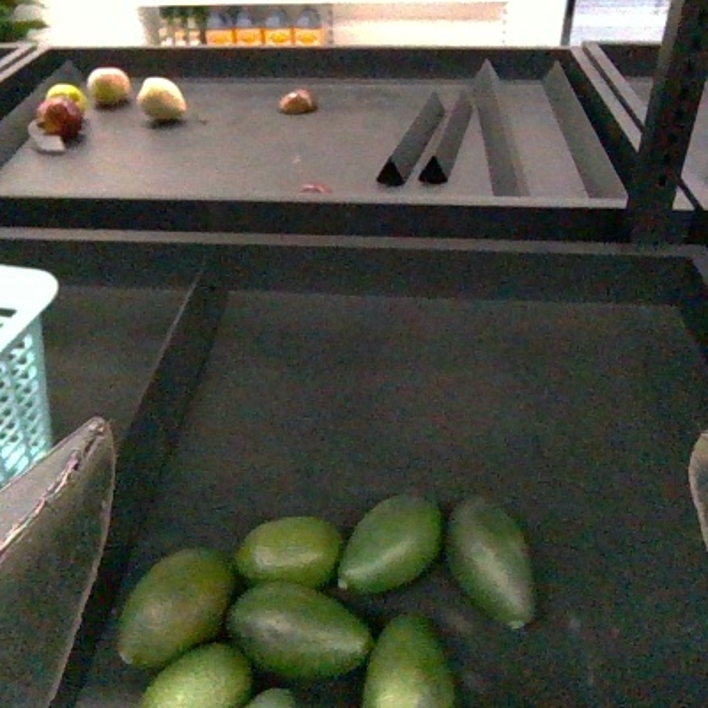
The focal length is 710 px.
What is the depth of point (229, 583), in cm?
50.5
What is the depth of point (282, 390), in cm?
71.2
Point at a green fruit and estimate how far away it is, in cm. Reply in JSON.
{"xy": [392, 547], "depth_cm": 51.3}
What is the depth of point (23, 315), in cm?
49.7
